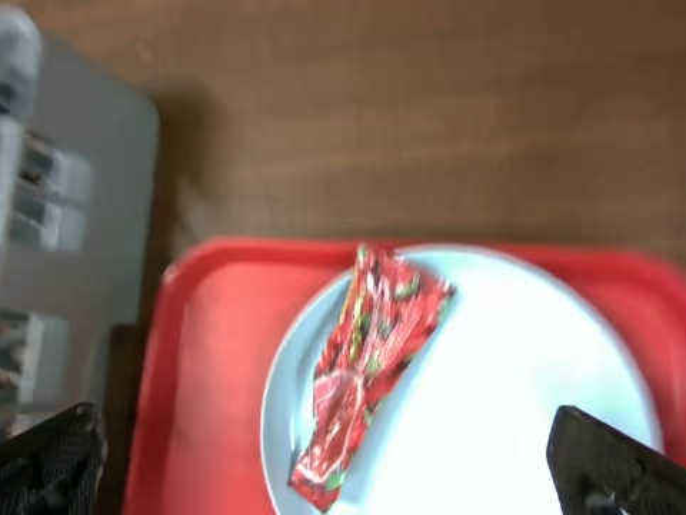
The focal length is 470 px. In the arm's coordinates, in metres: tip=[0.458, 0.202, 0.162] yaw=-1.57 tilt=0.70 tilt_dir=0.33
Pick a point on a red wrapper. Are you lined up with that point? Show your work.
Red wrapper: at (398, 298)
Where the gripper would land if lowered vertically: (403, 388)
Gap right in the picture ≈ -0.001 m
Gap up in the picture ≈ 0.047 m
Picture right, in the arm's axes = (cos(yaw), sin(yaw)) = (cos(-1.57), sin(-1.57)) = (0.001, -1.000)
Picture up, in the arm's axes = (-sin(yaw), cos(yaw)) = (1.000, 0.001)
Move = gap right × picture right + gap up × picture up = -0.001 × (0.001, -1.000) + 0.047 × (1.000, 0.001) = (0.047, 0.001) m
Target = tip + move = (0.458, 0.202) + (0.047, 0.001) = (0.505, 0.203) m
Length of the move = √(0.047² + 0.001²) = 0.047 m
Lined up (within 0.02 m)? 0.047 ≥ 0.02, so no
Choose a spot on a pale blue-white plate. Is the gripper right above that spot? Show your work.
Pale blue-white plate: at (525, 355)
Where the gripper would land if lowered vertically: (403, 388)
Gap right in the picture ≈ 0.061 m
Gap up in the picture ≈ 0.018 m
Picture right, in the arm's axes = (cos(yaw), sin(yaw)) = (cos(-1.57), sin(-1.57)) = (0.001, -1.000)
Picture up, in the arm's axes = (-sin(yaw), cos(yaw)) = (1.000, 0.001)
Move = gap right × picture right + gap up × picture up = 0.061 × (0.001, -1.000) + 0.018 × (1.000, 0.001) = (0.018, -0.061) m
Target = tip + move = (0.458, 0.202) + (0.018, -0.061) = (0.476, 0.141) m
Length of the move = √(0.018² + (-0.061)²) = 0.064 m
Lined up (within 0.02 m)? 0.064 ≥ 0.02, so no
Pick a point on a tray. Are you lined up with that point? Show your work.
Tray: at (242, 283)
Where the gripper would land if lowered vertically: (403, 388)
Gap right in the picture ≈ -0.099 m
Gap up in the picture ≈ 0.060 m
Picture right, in the arm's axes = (cos(yaw), sin(yaw)) = (cos(-1.57), sin(-1.57)) = (0.001, -1.000)
Picture up, in the arm's axes = (-sin(yaw), cos(yaw)) = (1.000, 0.001)
Move = gap right × picture right + gap up × picture up = -0.099 × (0.001, -1.000) + 0.060 × (1.000, 0.001) = (0.060, 0.099) m
Target = tip + move = (0.458, 0.202) + (0.060, 0.099) = (0.518, 0.301) m
Length of the move = √(0.060² + 0.099²) = 0.116 m
Lined up (within 0.02 m)? 0.116 ≥ 0.02, so no
